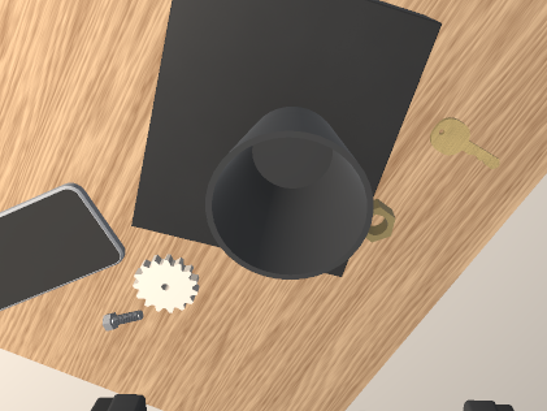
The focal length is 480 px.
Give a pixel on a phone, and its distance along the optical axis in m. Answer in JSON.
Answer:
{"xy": [21, 252], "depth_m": 0.380}

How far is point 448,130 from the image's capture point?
32.1 cm

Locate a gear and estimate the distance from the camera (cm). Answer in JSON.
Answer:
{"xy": [166, 282], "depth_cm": 38.6}

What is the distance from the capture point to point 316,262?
0.241 meters

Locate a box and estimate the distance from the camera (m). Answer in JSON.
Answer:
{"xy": [264, 65], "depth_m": 0.266}

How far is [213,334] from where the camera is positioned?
0.420 m

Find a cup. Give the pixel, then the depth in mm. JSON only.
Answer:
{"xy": [290, 198], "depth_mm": 289}

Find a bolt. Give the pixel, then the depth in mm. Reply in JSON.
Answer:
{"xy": [116, 320], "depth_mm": 405}

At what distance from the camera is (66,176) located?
357 millimetres

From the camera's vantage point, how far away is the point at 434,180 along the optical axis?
342 mm

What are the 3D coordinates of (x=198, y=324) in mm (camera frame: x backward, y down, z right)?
(-415, 97, -61)

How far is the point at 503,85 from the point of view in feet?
1.008

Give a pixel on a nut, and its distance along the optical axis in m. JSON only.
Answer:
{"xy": [383, 225], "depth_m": 0.354}

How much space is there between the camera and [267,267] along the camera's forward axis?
241 mm

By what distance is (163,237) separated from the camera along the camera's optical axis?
377 mm
